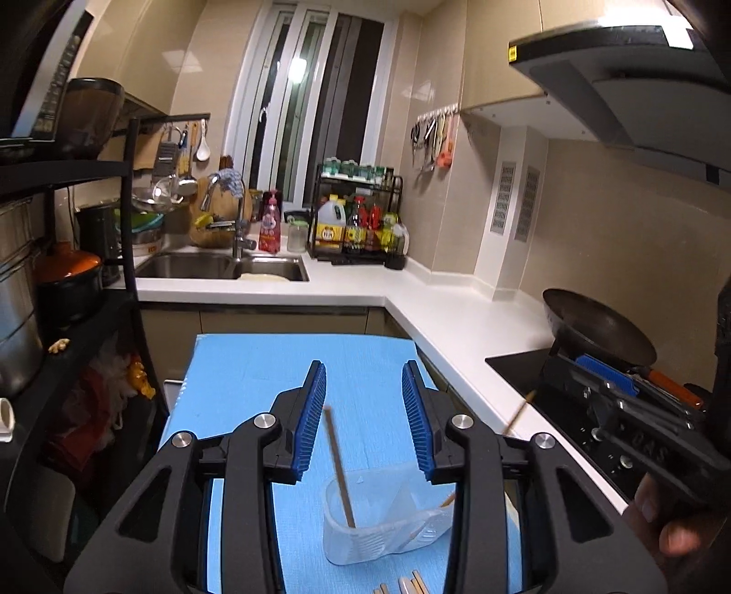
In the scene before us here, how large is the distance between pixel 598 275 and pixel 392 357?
74.2cm

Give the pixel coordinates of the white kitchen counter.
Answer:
[457, 315]

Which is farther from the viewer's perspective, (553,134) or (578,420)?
(553,134)

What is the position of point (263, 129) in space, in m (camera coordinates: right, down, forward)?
(-0.515, -0.843, 1.163)

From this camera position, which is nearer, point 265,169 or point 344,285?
point 344,285

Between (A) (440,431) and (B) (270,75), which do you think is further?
(B) (270,75)

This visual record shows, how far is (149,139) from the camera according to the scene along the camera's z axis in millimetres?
868

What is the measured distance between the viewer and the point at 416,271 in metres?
1.164

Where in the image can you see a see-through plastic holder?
(361, 530)

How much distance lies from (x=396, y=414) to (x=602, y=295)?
78.0cm

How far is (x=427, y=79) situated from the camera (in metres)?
1.025

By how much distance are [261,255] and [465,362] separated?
0.954 m

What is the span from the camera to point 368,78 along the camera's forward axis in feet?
3.809

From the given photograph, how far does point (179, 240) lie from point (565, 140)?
68.05 inches

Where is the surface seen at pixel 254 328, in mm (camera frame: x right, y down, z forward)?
(-342, 95, 812)

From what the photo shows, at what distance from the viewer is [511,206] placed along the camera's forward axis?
3.021 ft

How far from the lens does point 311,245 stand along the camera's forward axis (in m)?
1.224

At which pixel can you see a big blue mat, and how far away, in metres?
(283,366), 0.561 metres

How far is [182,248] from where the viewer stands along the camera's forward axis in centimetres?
108.8

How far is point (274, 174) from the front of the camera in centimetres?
126.6
